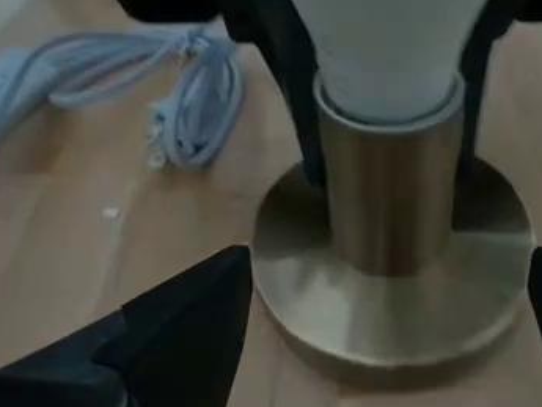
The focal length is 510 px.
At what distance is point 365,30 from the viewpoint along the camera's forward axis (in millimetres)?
97

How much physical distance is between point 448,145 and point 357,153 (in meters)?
0.03

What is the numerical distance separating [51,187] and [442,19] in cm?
20.0

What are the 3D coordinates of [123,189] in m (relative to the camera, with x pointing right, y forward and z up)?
(-0.063, 0.233, 0.007)

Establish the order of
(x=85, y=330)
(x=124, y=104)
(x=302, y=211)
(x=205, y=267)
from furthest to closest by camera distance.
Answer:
(x=124, y=104), (x=302, y=211), (x=205, y=267), (x=85, y=330)

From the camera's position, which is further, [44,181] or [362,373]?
[44,181]

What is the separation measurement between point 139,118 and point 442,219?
170 mm

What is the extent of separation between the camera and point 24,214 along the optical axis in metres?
0.23

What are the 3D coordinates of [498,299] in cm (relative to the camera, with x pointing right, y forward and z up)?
(7.2, 15.3, -3.0)

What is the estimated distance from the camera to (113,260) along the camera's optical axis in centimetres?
20.7

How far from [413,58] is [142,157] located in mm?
167

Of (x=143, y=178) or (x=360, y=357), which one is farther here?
(x=143, y=178)

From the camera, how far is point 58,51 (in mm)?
282

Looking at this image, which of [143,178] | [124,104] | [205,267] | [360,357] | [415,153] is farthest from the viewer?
[124,104]

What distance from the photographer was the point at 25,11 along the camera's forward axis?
0.37 metres

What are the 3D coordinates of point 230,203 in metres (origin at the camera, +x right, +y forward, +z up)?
(-0.016, 0.215, 0.000)

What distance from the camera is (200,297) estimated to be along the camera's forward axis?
0.08m

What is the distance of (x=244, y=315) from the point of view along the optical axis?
0.341 ft

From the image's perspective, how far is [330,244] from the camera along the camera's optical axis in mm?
178

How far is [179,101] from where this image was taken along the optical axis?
22.2cm

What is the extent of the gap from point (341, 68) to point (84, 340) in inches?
2.97

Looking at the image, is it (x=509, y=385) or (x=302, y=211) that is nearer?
(x=509, y=385)

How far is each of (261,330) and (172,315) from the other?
102 millimetres
